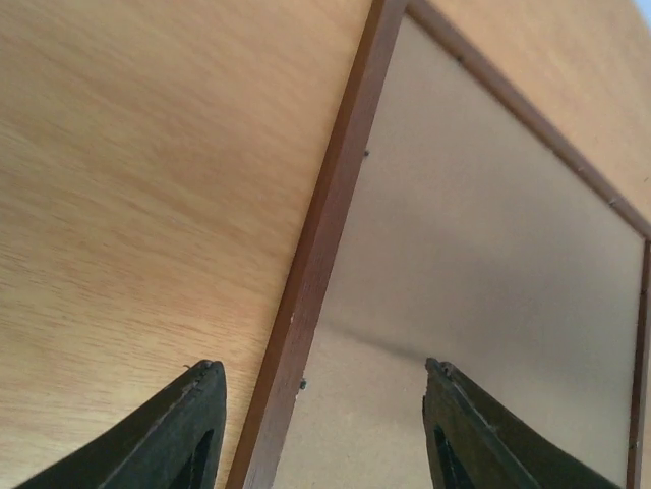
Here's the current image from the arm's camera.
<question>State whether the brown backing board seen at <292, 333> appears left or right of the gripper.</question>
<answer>Left</answer>
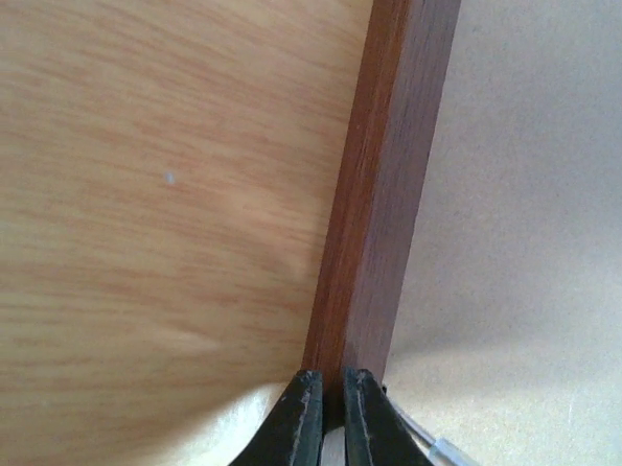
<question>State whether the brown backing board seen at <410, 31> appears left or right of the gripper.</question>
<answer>Right</answer>
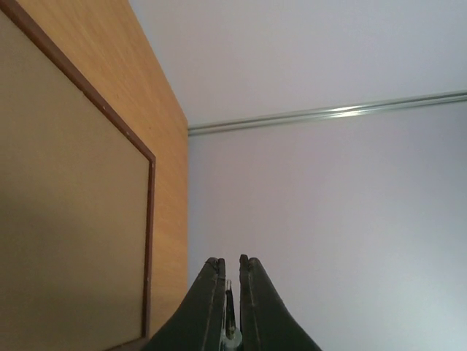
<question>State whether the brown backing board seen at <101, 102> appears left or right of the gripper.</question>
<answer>Left</answer>
